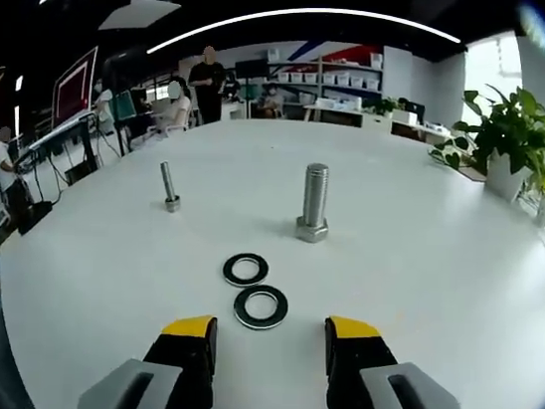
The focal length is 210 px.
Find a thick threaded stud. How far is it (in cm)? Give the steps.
Pixel: (313, 202)
Opposite edges: (311, 242), (312, 163)
Size in pixels = sqrt((312 - 311)^2 + (242 - 163)^2) = 79 px
Physical size: about 6.7 cm
Depth = focal length * physical size / size in pixels = 210 * 6.7 / 79 = 17.8 cm
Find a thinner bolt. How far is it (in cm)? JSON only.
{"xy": [168, 186], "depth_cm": 21.9}
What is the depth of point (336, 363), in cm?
6.7
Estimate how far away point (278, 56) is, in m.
3.363
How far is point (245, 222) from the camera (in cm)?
20.8
